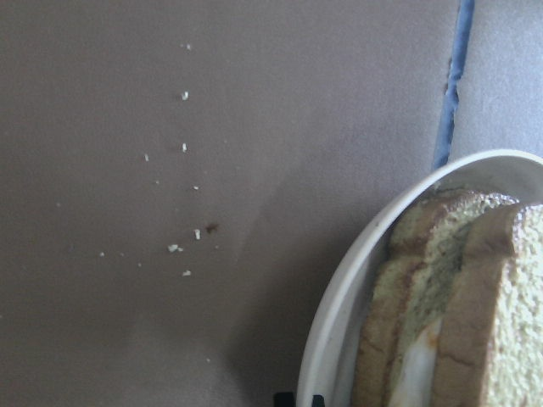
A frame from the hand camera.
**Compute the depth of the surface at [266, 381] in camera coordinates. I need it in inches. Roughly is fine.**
About 7 in.

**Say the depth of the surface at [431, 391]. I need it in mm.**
About 133 mm.

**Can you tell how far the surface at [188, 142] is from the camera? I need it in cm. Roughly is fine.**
About 15 cm.

